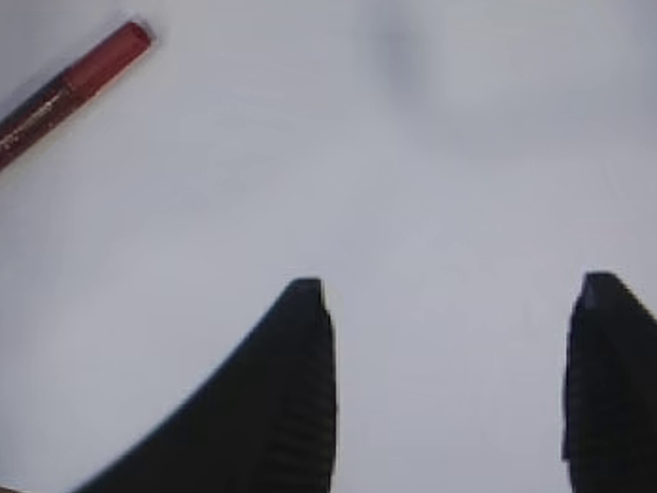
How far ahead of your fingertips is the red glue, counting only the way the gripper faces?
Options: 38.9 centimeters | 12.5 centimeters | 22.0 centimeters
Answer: 22.0 centimeters
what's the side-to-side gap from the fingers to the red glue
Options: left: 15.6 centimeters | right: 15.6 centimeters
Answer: left: 15.6 centimeters
